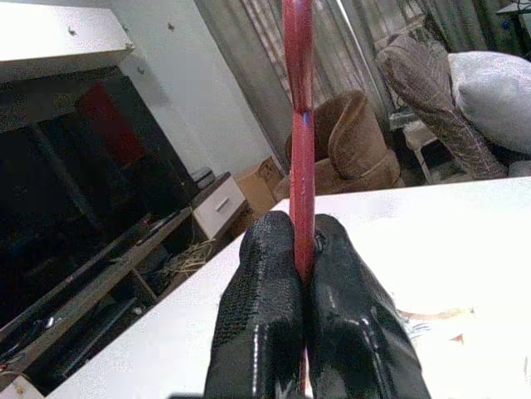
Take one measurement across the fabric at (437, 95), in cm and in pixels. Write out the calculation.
True size ≈ 40.9 cm
Edges: (391, 42), (506, 173)
Size in the image = √((506 − 391)² + (173 − 42)²) = 174 px
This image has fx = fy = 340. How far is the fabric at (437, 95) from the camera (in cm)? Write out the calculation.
Distance = focal length × true size / size in the image = 340 × 40.9 / 174 = 79.9 cm
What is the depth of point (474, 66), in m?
0.85
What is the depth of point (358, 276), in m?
0.07
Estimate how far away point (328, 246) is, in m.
0.07
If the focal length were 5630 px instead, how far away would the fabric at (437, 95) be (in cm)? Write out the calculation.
Distance = focal length × true size / size in the image = 5630 × 40.9 / 174 = 1323.4 cm
